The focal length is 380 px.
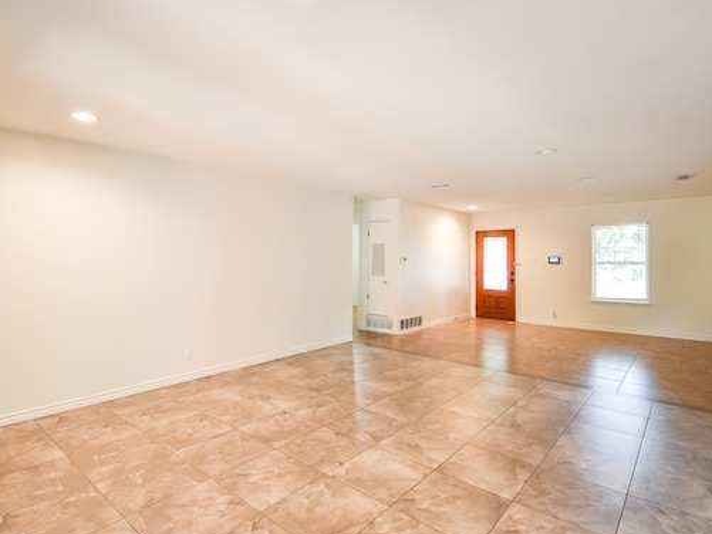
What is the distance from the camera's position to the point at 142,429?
10.9 ft

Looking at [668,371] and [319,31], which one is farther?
[668,371]

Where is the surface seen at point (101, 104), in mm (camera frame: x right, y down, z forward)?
(-1889, -1209, 2779)

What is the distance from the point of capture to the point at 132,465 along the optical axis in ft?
9.04

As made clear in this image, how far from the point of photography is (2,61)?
2.16 meters

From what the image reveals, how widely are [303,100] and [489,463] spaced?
9.55ft

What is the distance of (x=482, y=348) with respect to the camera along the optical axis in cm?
627

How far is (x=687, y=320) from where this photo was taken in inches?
274

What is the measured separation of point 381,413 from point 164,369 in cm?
256

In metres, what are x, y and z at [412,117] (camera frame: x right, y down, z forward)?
(0.45, -1.19, 2.99)

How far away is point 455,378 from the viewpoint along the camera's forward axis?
473cm

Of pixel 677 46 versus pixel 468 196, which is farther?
pixel 468 196

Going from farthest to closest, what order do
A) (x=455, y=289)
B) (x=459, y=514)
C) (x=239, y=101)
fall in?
1. (x=455, y=289)
2. (x=239, y=101)
3. (x=459, y=514)

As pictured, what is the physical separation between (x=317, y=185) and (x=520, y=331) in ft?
16.3

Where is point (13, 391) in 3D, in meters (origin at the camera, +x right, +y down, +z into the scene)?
(-3.08, 1.11, 3.44)

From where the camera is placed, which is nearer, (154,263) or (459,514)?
(459,514)

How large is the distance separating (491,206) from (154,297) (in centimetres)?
669

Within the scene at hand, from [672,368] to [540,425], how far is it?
311 centimetres

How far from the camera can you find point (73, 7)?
1681 mm

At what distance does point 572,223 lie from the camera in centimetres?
804

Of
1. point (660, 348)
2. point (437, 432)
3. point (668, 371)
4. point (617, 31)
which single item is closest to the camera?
point (617, 31)

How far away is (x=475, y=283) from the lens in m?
9.50

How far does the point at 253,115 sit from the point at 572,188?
5.17 m
